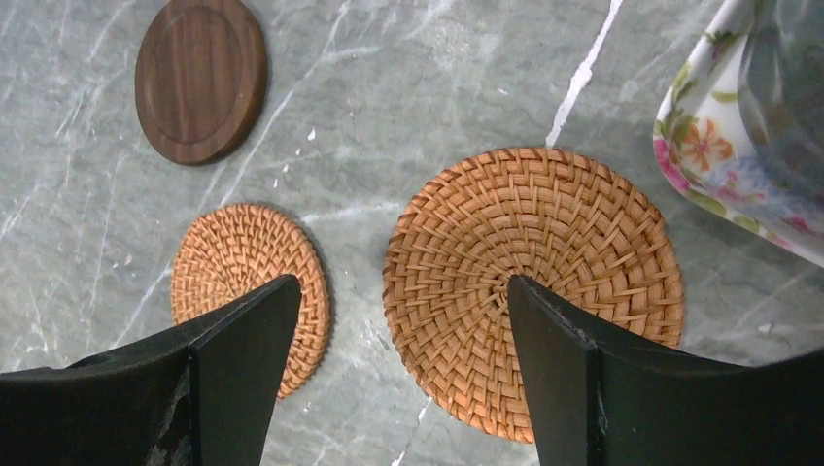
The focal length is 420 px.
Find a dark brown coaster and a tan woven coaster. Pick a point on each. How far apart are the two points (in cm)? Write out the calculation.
Dark brown coaster: pixel (201, 72), depth ≈ 21.3 cm
Tan woven coaster: pixel (531, 213), depth ≈ 15.2 cm
Difference across the image ≈ 16.8 cm
Depth difference = 21.3 − 15.2 = 6.1 cm
Distance = √(difference across the image² + depth difference²) = √(16.8² + 6.1²) = 17.9 cm
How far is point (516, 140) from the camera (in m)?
0.158
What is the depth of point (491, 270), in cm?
15.8
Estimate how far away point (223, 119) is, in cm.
20.7
